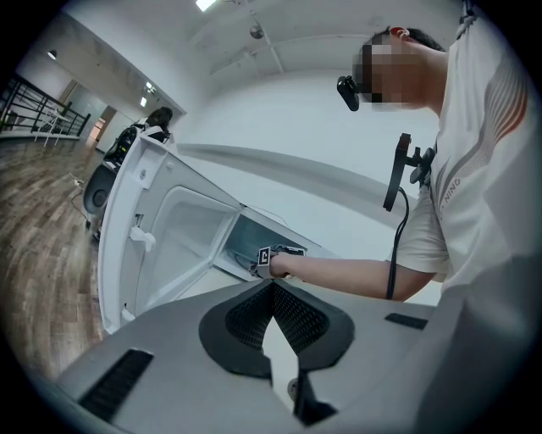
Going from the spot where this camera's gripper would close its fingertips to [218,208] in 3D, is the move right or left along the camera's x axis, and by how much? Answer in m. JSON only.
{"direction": "left", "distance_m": 0.119}

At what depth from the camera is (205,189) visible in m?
0.164

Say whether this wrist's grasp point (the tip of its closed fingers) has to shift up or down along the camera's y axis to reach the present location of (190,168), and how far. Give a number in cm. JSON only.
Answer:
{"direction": "up", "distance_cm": 10.3}

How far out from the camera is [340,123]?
2.491 ft

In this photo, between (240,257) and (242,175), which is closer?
(240,257)

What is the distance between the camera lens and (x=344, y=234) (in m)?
0.732

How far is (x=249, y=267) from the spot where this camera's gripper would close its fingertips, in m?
0.444

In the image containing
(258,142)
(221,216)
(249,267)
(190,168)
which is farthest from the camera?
(258,142)

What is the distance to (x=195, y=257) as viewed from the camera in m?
0.269

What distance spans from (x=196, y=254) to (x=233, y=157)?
4.391 feet

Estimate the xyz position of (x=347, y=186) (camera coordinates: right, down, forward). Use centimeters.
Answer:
(52.0, -21.3, 79.1)

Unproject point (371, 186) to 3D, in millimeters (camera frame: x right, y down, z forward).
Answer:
(607, -184, 655)

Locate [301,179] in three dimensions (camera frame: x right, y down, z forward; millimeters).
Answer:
(230, -289, 944)

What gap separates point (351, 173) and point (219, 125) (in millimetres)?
1726

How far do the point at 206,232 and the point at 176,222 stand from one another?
14.5 centimetres

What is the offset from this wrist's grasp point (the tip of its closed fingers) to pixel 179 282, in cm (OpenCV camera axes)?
(-19.6, 8.1, 10.2)

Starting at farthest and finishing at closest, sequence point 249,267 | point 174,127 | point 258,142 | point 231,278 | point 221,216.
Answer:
point 174,127 → point 258,142 → point 249,267 → point 231,278 → point 221,216

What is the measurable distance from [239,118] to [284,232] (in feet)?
5.140

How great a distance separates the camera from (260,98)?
127.3 centimetres

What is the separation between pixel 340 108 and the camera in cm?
79.4

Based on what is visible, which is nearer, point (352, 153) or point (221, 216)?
point (221, 216)

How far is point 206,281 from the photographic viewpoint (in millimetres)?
338

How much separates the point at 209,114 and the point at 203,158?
94.9cm

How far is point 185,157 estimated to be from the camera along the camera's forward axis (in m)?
1.890

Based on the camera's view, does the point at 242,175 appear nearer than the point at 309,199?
No

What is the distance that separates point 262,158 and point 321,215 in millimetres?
741

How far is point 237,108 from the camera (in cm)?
140.4
